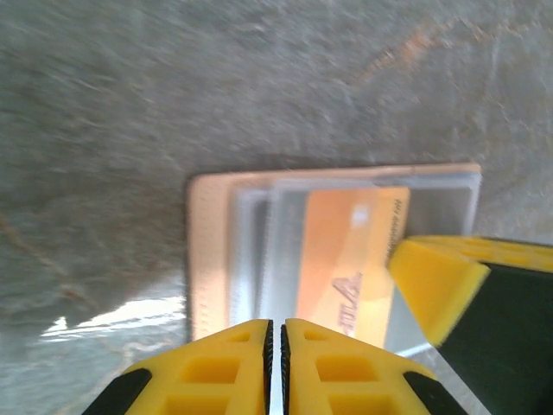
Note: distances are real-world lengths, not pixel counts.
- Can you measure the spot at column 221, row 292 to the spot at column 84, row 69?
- approx. 7.4 centimeters
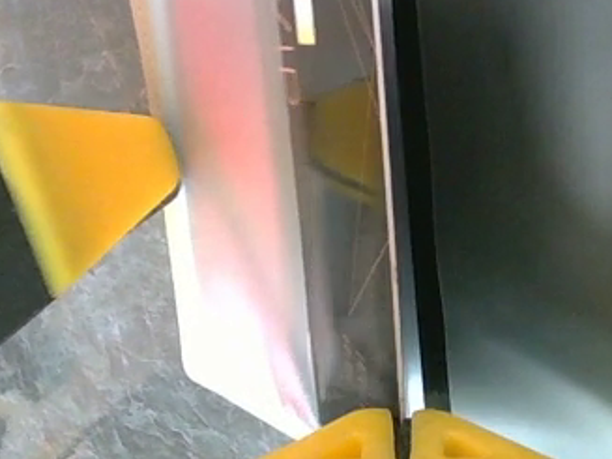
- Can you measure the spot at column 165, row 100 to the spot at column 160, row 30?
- approx. 1.6 centimeters
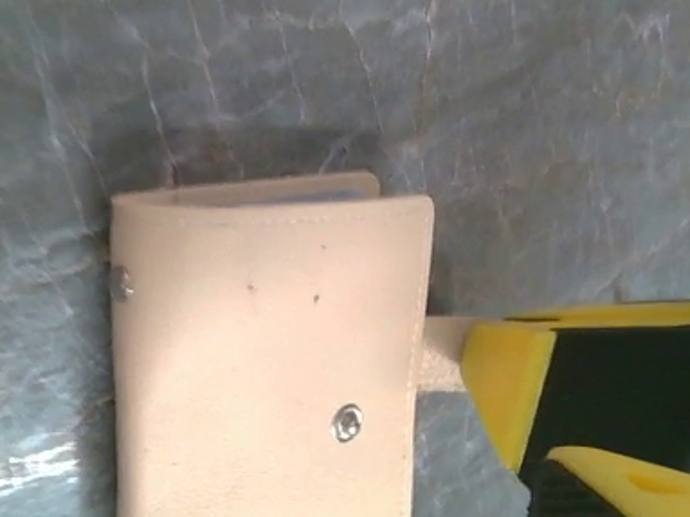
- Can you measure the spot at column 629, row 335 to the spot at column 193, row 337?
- approx. 9.0 centimeters
